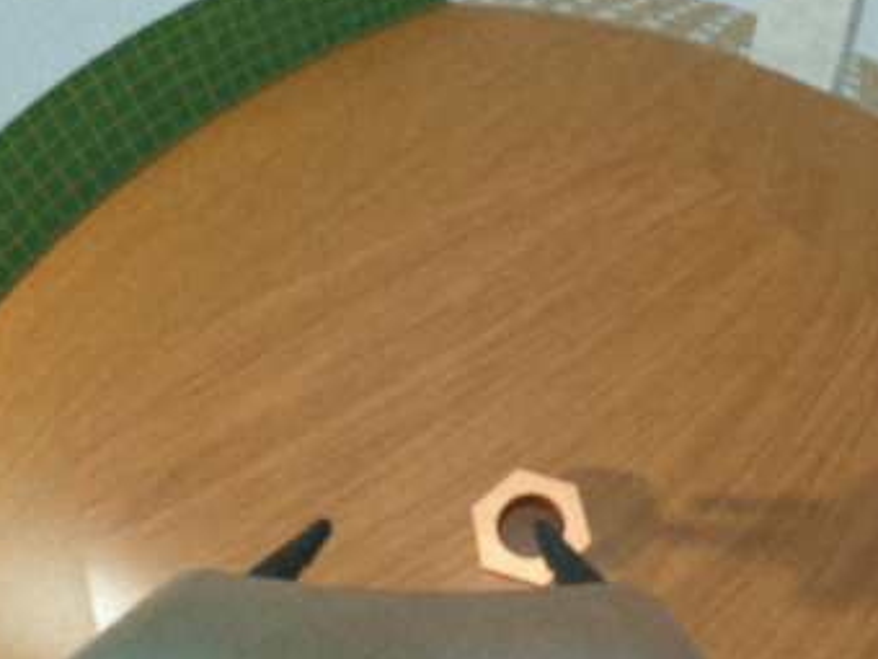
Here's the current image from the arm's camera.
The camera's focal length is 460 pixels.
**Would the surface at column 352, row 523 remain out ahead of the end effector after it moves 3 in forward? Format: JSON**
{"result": false}

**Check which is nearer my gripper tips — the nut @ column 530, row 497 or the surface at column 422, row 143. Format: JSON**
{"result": "nut @ column 530, row 497"}

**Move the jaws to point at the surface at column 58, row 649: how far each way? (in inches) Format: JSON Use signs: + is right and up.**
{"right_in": -8.5, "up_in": -4.6}

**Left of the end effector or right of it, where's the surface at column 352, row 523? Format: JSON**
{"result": "left"}

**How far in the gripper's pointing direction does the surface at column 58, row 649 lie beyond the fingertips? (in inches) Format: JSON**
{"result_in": 0.4}

